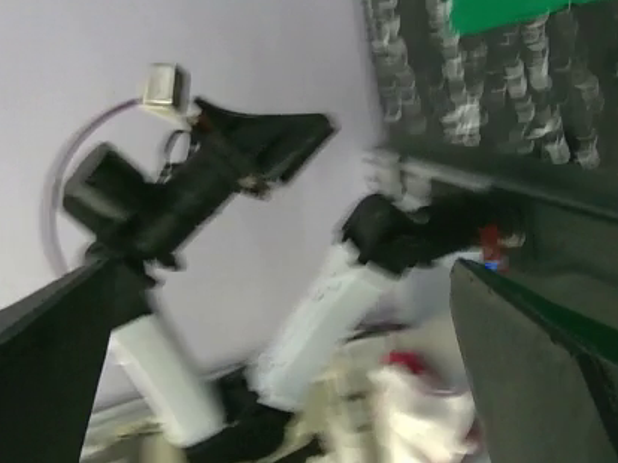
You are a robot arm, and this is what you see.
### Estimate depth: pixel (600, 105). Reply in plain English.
Close to 44.9 centimeters.

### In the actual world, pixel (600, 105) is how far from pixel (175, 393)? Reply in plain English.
It comes to 47.7 centimeters.

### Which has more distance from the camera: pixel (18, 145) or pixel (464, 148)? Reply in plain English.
Pixel (18, 145), I'd say.

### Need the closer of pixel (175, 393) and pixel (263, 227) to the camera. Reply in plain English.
The nearer one is pixel (175, 393).

